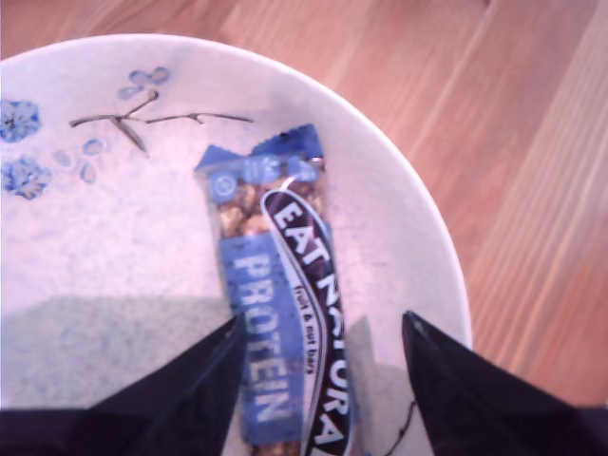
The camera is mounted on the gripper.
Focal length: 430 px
Guess how far the spot at (x=22, y=127) is from the lens.
(1) 0.135 metres
(2) 0.068 metres
(3) 0.035 metres
(4) 0.017 metres
Answer:
(1)
Which is farther from the spot the photo was taken from, the spot at (x=421, y=23) or the spot at (x=355, y=293)?
(1) the spot at (x=355, y=293)
(2) the spot at (x=421, y=23)
Answer:
(2)
How far is the spot at (x=31, y=53) from me, looking through this camera?
(1) 0.563 metres
(2) 0.124 metres
(3) 0.264 metres
(4) 1.200 metres
Answer:
(2)
How far is the spot at (x=93, y=40) from me, looking through this camera?
(1) 0.126 metres
(2) 0.068 metres
Answer:
(1)
Range to the spot at (x=367, y=70)?
(1) 0.121 metres
(2) 0.182 metres
(3) 0.080 metres
Answer:
(2)
How far does the spot at (x=110, y=181) lie from the point of view of this shot?
(1) 0.151 metres
(2) 0.080 metres
Answer:
(1)
The spot at (x=93, y=40) from the spot at (x=367, y=70), distance?
(1) 0.200 metres
(2) 0.384 metres
(3) 0.105 metres
Answer:
(3)
